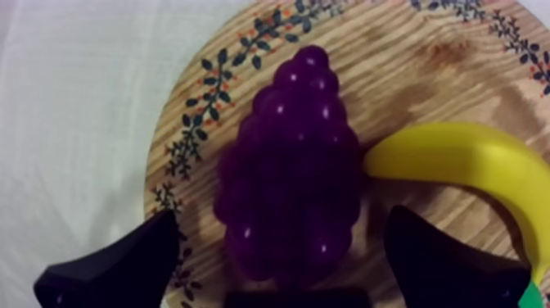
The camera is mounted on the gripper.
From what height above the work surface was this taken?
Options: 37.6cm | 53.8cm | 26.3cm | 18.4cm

18.4cm

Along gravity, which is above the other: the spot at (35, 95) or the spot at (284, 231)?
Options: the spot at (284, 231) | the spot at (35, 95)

the spot at (284, 231)

